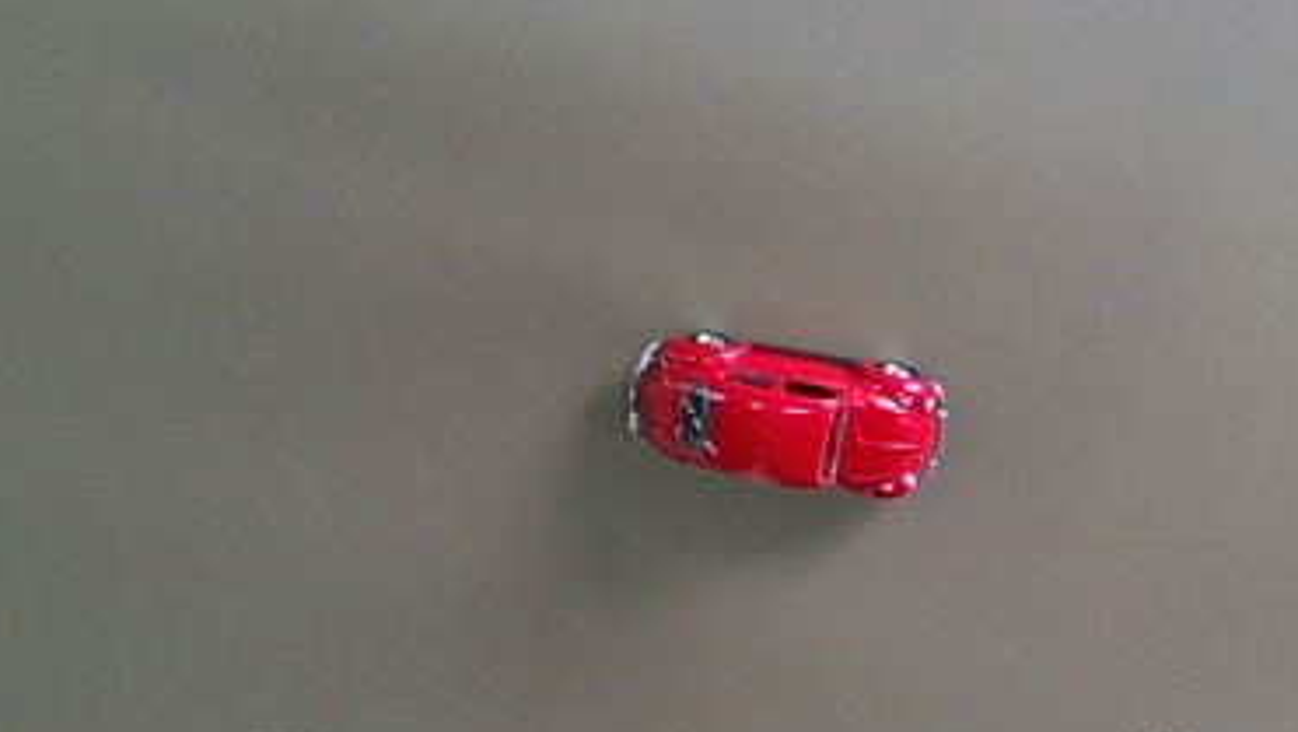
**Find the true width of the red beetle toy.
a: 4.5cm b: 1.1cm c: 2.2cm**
a

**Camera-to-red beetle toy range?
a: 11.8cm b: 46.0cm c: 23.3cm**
b

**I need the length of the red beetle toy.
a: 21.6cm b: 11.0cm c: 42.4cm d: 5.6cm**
b

